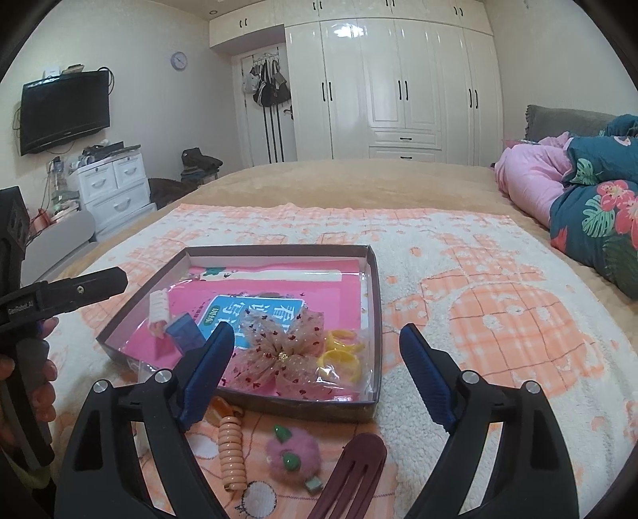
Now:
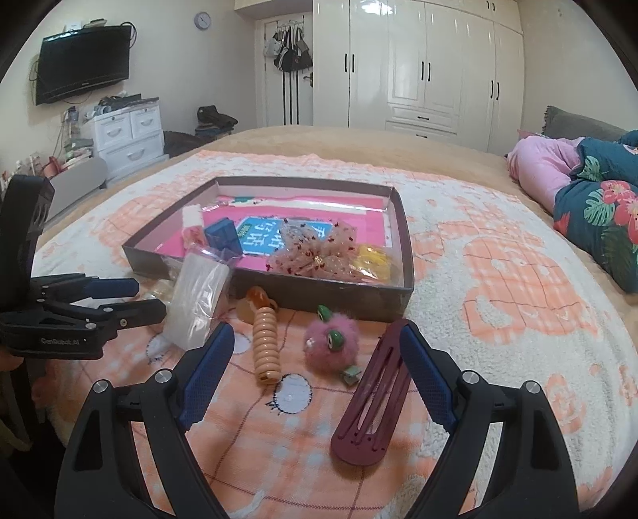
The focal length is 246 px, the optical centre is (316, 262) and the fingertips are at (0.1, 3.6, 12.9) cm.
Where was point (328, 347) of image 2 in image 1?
[285, 468]
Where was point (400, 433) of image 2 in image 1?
out of view
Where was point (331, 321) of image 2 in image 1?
[287, 443]
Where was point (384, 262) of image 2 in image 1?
[353, 357]
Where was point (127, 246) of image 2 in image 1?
[102, 336]
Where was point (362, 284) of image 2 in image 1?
[320, 400]
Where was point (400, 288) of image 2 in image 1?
[362, 401]
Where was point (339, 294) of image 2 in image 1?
[297, 409]
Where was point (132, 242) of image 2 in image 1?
[109, 329]
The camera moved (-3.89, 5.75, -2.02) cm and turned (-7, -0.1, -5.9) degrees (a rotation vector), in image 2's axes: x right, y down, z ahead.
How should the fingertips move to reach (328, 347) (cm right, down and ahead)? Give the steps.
Same point in image 1: (285, 468)
Lens distortion: too large to triangulate
Depth by eye ~ 14.5 cm
Right of the camera ~ 0.7 cm
Down from the camera ~ 5.2 cm
Offset = (right, down, depth) - fingertips = (0.7, 5.2, 14.5) - (0.1, 3.6, 12.9) = (0.6, 1.6, 1.6) cm
Would the fingertips close on that exact spot? no
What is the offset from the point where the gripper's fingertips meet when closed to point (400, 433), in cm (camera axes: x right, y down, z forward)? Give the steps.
Same point in image 1: out of view, so can't triangulate
Depth by eye ~ 11.3 cm
Right of the camera ~ 5.0 cm
Down from the camera ~ 10.1 cm
Offset = (right, down, depth) - fingertips = (5.0, 10.1, 11.3) - (0.1, 3.6, 12.9) = (4.9, 6.5, -1.6) cm
Would the fingertips close on that exact spot? no
